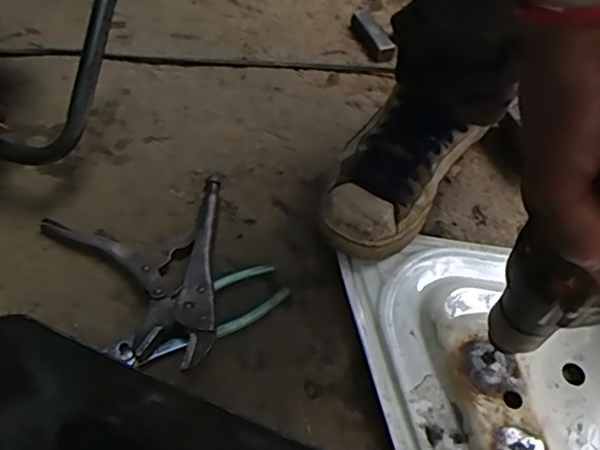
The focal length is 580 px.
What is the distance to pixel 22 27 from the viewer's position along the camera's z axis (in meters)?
0.77

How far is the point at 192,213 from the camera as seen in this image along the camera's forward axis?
0.60 metres

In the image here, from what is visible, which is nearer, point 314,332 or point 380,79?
point 314,332

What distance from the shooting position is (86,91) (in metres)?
0.55

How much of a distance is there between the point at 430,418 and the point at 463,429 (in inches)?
1.04

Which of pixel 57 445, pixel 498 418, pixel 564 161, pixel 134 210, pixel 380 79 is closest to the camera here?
pixel 564 161

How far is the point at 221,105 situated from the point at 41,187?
222 millimetres

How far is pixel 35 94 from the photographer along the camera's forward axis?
692mm

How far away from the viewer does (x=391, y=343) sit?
1.670 ft

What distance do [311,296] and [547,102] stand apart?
0.34 metres

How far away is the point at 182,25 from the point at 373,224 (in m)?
0.43

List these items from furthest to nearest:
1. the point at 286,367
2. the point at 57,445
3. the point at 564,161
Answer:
the point at 286,367, the point at 57,445, the point at 564,161

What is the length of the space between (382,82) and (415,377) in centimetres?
39.2

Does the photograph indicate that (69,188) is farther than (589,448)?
Yes

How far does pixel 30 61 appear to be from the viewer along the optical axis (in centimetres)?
72.8

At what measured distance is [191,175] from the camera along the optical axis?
0.63 metres

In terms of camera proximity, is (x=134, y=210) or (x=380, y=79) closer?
(x=134, y=210)

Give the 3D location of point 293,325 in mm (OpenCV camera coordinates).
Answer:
(-6, 92, 534)

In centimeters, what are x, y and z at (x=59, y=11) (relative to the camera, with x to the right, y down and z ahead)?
(-32.8, -29.0, 79.2)

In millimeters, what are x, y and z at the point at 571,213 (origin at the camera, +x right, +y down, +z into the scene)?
(119, -5, 255)

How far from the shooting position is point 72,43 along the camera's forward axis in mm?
761

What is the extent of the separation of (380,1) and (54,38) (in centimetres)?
45.1

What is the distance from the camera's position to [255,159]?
0.65 m
